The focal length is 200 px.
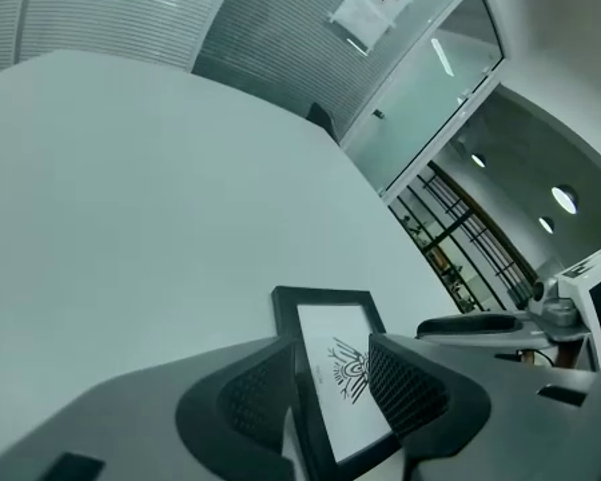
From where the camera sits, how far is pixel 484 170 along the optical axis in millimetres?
4715

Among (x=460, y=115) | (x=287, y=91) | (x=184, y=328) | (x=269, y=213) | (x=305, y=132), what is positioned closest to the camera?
(x=184, y=328)

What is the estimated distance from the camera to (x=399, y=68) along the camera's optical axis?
1068 mm

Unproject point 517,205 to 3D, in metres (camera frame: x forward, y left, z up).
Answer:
(3.908, -6.381, 1.103)

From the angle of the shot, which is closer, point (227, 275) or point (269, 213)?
point (227, 275)

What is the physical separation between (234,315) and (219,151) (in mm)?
261

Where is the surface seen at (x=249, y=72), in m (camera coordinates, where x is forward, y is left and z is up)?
(0.954, 0.322, 0.938)

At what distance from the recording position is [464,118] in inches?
58.99

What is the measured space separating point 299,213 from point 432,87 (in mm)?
2168

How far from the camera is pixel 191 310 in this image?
0.148m

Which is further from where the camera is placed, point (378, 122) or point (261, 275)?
point (378, 122)

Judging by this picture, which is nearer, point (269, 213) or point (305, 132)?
point (269, 213)

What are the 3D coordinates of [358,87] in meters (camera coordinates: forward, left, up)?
(1.160, -0.365, 1.067)

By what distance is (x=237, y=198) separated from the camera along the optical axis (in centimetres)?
25.7

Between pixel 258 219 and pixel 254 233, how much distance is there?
0.96 inches

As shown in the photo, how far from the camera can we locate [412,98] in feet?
5.185

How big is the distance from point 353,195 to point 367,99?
4.198 feet

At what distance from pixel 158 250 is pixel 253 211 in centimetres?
12.1

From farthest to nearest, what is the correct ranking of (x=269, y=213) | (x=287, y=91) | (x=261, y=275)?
1. (x=287, y=91)
2. (x=269, y=213)
3. (x=261, y=275)

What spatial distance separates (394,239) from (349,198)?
13.6cm

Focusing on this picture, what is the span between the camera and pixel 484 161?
4.491 meters

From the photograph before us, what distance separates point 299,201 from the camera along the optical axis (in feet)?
1.064

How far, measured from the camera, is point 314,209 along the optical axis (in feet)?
1.077
